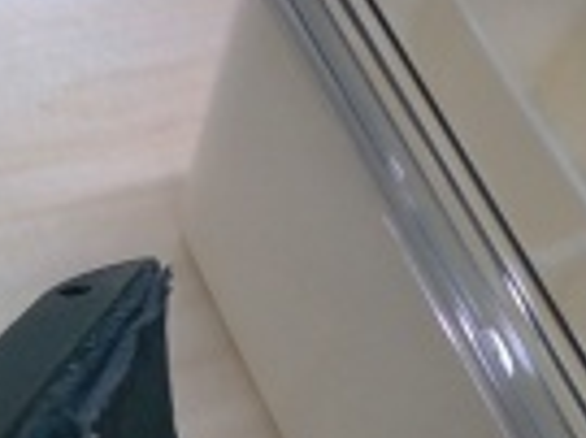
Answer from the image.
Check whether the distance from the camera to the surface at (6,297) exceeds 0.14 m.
Yes
